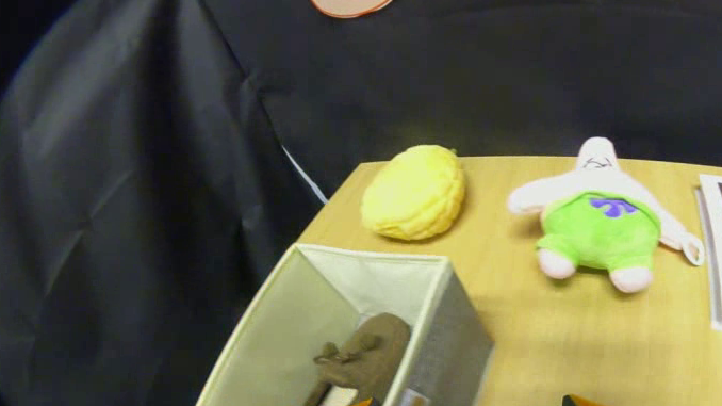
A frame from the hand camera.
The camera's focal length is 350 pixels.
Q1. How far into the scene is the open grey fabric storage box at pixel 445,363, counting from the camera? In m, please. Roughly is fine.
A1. Approximately 0.23m.

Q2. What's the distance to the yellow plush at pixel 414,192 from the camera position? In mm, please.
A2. Roughly 468mm from the viewpoint.

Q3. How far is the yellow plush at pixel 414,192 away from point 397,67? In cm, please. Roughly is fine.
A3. 38cm

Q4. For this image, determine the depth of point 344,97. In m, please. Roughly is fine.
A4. Somewhere near 0.81m.

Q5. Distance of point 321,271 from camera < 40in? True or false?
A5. True.

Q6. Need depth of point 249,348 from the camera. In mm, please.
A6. 303mm.

